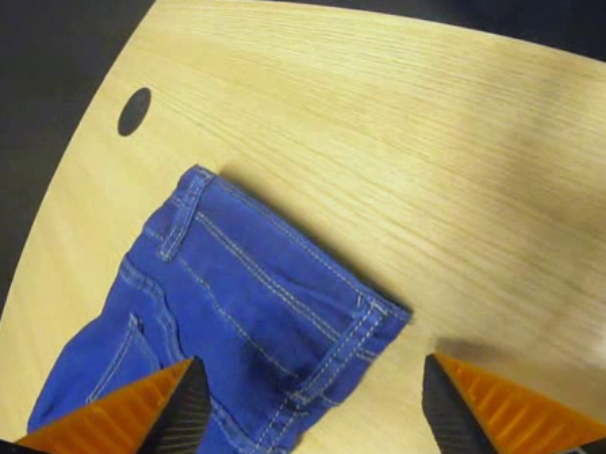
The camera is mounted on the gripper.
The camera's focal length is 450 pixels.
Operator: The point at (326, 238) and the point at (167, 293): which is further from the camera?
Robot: The point at (167, 293)
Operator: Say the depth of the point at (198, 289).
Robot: About 23.0cm
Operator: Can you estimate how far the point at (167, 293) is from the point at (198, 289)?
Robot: About 2.8cm
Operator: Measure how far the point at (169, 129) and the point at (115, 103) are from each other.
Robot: About 11.8cm
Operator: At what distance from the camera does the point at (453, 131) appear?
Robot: About 17.6cm
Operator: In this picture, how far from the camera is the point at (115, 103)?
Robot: About 37.2cm
